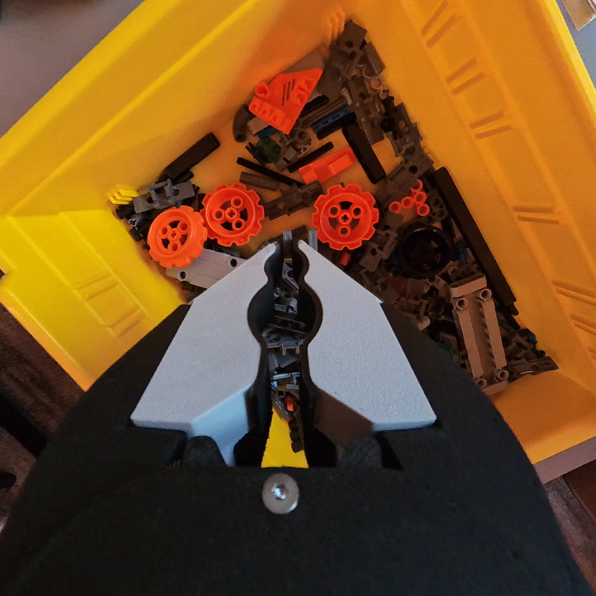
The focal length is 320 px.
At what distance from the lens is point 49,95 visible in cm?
9.8

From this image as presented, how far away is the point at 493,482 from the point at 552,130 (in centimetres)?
12.2

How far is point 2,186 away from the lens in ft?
0.383

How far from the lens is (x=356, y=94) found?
17.7cm

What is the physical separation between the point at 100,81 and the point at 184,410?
111mm

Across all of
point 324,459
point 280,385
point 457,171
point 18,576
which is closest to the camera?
point 18,576

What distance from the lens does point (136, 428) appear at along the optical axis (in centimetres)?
6.5

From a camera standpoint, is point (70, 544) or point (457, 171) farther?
point (457, 171)

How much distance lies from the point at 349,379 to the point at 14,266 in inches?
5.68

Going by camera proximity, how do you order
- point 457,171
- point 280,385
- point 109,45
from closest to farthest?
point 109,45 → point 457,171 → point 280,385

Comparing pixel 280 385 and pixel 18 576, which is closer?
pixel 18 576

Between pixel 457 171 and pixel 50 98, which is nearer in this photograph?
pixel 50 98

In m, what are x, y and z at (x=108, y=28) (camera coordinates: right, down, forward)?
(-0.113, -0.161, 0.174)

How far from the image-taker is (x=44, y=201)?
142 mm

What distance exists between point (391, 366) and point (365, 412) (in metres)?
0.015

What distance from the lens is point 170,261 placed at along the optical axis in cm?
19.0

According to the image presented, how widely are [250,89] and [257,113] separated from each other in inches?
0.49

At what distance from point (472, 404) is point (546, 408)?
196mm

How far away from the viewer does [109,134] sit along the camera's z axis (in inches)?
4.98

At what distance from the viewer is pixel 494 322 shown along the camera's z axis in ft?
0.695

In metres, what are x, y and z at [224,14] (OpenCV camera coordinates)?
(-0.027, -0.104, 0.107)

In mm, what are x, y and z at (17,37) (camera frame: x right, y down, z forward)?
(-170, -158, 175)

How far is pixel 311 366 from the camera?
0.255ft
